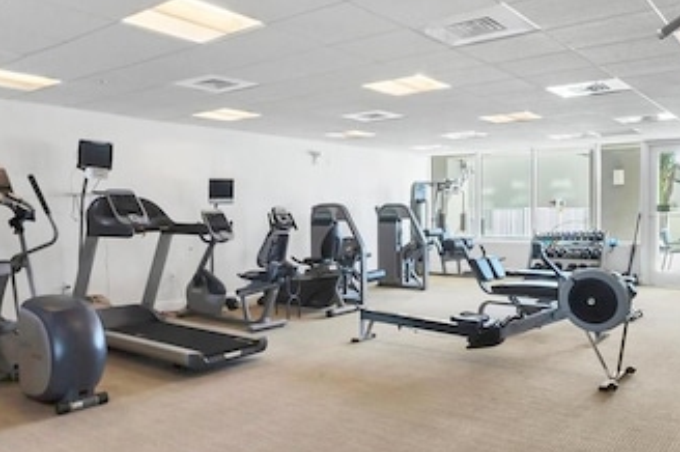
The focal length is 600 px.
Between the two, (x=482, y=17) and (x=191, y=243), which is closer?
(x=482, y=17)

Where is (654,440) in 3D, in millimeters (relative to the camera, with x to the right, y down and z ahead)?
(1713, 1177, 3413)

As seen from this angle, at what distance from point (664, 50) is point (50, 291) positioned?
243 inches

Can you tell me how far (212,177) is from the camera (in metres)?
8.29

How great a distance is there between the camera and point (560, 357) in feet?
17.5

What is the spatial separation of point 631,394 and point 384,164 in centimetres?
803

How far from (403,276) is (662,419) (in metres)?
6.41

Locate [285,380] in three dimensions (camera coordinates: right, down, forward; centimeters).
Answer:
(-43, 117, 455)

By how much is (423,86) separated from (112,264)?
4.03 meters

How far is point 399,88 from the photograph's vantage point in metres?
6.02

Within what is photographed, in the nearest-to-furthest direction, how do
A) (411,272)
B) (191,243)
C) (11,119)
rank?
(11,119) → (191,243) → (411,272)

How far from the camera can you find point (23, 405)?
13.0ft

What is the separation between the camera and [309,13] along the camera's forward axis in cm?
368

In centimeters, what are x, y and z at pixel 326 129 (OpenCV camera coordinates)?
(-22, -140, 875)

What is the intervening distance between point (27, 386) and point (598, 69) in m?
5.13

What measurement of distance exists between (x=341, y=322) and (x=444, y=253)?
9.07 feet

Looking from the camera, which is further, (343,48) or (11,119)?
(11,119)

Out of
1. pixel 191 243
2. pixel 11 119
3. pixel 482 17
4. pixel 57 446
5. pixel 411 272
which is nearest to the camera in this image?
pixel 57 446

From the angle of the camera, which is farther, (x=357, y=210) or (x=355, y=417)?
(x=357, y=210)

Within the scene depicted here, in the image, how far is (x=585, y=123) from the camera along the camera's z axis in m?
8.55

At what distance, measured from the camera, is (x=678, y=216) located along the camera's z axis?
1041 cm

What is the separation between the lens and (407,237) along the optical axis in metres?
11.3

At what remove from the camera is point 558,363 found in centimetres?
511
